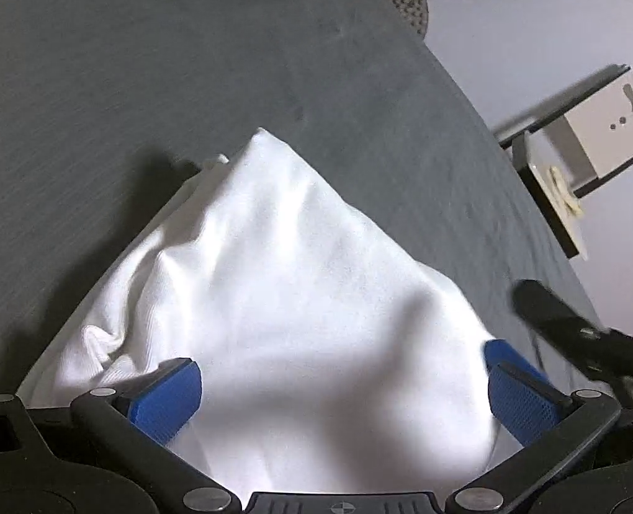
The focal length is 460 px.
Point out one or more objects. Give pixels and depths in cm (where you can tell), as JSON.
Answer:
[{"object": "grey bed sheet", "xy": [64, 42]}, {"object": "small side table", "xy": [561, 191], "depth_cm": 148.2}, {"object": "white garment", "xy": [282, 296]}]

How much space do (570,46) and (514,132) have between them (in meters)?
0.425

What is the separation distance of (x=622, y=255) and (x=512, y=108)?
837 millimetres

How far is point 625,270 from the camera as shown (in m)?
1.785

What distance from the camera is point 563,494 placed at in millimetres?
58

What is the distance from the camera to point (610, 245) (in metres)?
1.756

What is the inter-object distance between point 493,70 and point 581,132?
1.350 feet

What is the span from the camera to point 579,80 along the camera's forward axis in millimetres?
1486

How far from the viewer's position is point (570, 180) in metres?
1.646

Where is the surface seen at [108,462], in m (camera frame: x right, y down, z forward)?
(-0.040, 0.039, 0.076)

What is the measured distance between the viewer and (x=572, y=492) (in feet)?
0.191

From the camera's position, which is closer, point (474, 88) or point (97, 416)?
point (97, 416)

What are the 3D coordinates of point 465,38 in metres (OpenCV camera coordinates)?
(0.550, -0.818, 1.550)

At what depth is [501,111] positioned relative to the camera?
165.6cm

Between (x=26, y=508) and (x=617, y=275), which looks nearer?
(x=26, y=508)

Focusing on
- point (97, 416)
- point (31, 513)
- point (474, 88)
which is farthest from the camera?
point (474, 88)

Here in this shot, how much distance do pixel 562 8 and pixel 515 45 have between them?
0.806ft

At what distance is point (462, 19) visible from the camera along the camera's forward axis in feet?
4.954
